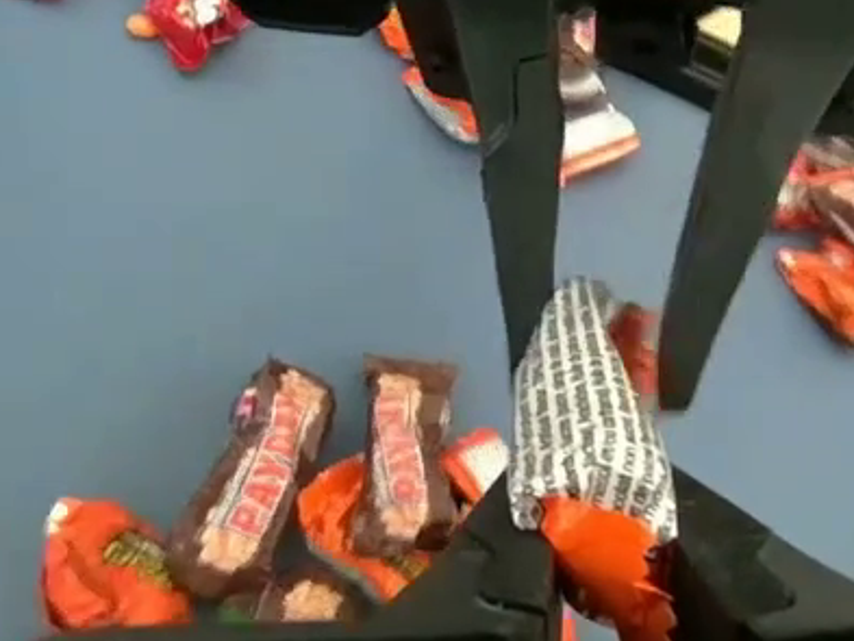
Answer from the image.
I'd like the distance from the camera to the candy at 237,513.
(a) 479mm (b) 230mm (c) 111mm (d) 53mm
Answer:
b
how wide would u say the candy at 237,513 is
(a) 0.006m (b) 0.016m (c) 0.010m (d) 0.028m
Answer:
d
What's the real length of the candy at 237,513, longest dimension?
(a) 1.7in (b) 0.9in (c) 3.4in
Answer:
c
